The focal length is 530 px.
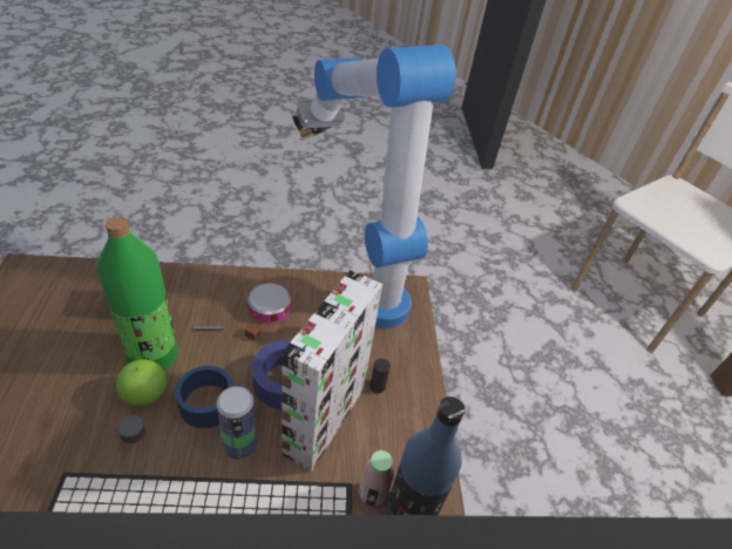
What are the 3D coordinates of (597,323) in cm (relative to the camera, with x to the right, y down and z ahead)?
(93.9, 19.7, 215.7)

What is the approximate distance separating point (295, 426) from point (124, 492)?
10.55 inches

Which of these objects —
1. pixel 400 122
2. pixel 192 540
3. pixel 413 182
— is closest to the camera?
pixel 192 540

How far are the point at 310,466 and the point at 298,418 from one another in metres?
0.125

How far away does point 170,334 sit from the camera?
93.0cm

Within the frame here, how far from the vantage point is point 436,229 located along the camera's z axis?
2487 millimetres

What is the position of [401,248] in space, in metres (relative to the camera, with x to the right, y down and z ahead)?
(0.064, -0.047, 0.953)

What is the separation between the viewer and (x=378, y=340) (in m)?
1.061

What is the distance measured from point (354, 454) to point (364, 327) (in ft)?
0.780

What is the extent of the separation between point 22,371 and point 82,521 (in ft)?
2.673

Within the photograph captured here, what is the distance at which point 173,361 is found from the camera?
38.12 inches

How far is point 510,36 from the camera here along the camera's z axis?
2553mm

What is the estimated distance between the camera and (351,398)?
90.8 cm

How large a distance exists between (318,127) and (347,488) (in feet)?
2.666

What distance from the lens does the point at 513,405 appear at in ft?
6.006

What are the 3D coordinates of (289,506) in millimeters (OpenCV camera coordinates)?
(-114, 345, 795)

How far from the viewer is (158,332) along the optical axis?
35.18 inches

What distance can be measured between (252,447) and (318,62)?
781 mm

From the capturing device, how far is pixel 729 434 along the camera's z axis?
72.30 inches

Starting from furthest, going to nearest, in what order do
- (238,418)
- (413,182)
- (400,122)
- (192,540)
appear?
(413,182) → (400,122) → (238,418) → (192,540)

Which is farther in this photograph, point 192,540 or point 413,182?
point 413,182

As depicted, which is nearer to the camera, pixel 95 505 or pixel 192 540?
pixel 192 540
